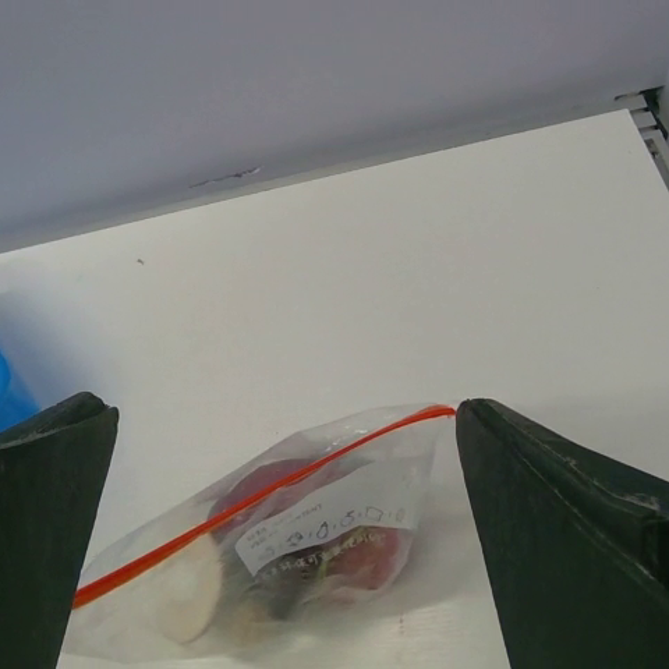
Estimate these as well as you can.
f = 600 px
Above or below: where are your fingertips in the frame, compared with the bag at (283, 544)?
Above.
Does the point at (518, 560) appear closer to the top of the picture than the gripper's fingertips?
No.
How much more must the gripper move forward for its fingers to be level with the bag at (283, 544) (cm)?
5.4 cm.
